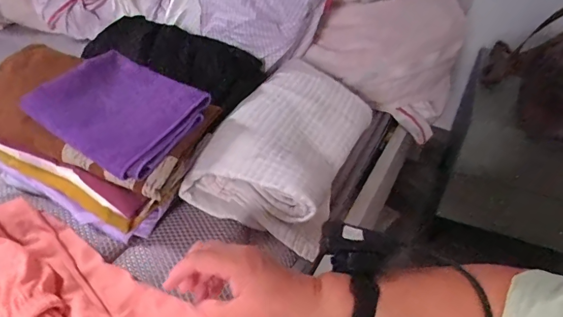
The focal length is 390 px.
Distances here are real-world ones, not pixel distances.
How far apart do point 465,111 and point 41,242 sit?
865mm

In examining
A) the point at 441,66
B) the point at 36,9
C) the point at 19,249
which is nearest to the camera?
the point at 19,249

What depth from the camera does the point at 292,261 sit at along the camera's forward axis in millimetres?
465

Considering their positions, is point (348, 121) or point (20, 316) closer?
point (20, 316)

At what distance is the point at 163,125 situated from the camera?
16.79 inches

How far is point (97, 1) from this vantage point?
2.663 ft

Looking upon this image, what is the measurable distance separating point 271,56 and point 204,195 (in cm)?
22.8

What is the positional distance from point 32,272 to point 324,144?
359 mm

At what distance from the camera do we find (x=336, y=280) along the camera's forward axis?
34.7 centimetres

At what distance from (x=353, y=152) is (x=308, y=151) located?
0.094 meters

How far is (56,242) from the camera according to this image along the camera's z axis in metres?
0.442

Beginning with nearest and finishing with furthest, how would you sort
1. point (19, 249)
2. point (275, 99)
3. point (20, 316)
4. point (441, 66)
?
point (20, 316) < point (19, 249) < point (275, 99) < point (441, 66)

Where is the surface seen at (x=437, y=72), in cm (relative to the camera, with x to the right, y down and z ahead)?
(28.3, -15.6, 70.5)

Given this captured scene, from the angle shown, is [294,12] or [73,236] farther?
[294,12]

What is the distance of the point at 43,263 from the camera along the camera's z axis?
41.1 cm

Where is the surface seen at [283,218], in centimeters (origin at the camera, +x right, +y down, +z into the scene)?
(0.3, 7.0, 45.9)

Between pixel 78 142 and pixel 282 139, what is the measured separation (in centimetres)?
22.7

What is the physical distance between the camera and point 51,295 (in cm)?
37.3

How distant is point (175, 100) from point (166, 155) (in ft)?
0.222

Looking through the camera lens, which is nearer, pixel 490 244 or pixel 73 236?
pixel 73 236

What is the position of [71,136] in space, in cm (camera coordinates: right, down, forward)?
(-22.2, -2.3, 41.0)

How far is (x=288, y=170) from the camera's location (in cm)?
44.2

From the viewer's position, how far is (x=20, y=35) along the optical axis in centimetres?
87.4
